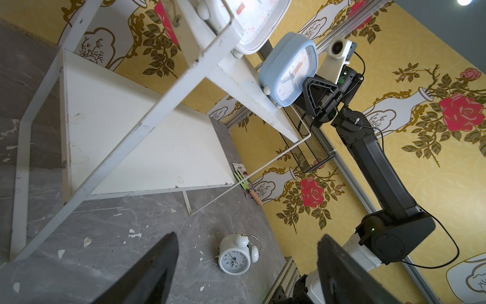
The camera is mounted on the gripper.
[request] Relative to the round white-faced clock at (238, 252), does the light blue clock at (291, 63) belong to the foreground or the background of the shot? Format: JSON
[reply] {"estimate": "the foreground"}
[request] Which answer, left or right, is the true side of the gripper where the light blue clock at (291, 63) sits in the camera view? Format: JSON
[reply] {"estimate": "right"}
